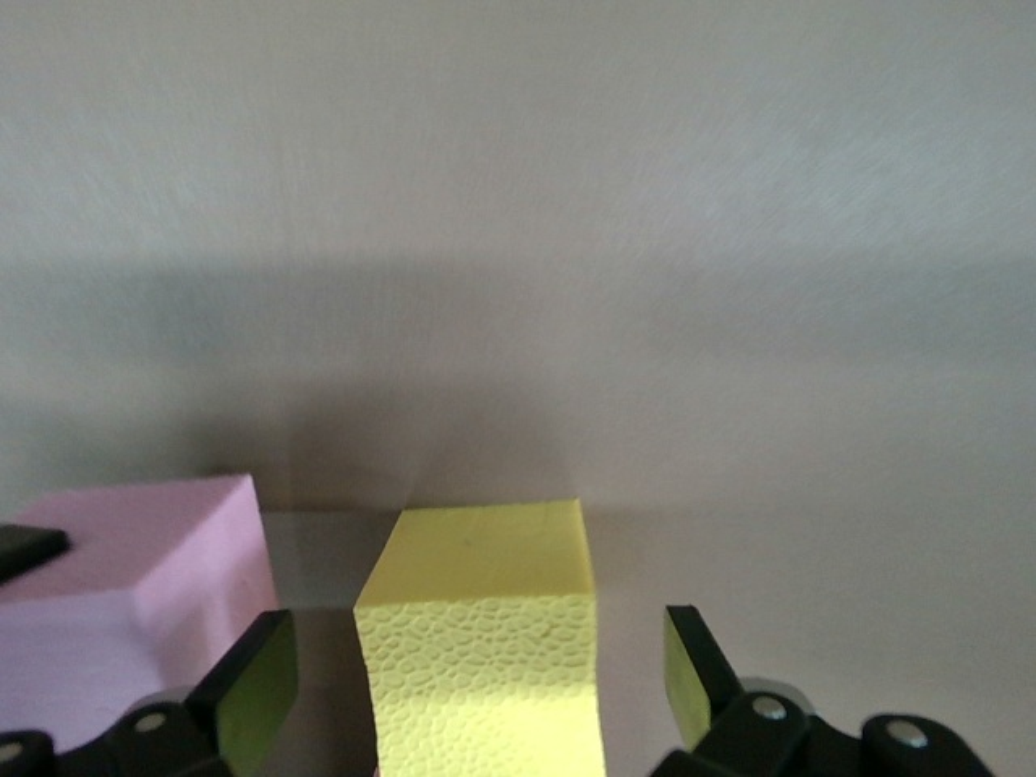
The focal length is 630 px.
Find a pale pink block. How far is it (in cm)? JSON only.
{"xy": [164, 578], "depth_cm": 14.5}
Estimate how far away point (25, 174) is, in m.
0.192
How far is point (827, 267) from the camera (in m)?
0.195
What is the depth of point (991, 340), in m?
0.199
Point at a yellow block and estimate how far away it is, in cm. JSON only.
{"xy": [476, 607], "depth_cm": 15.4}
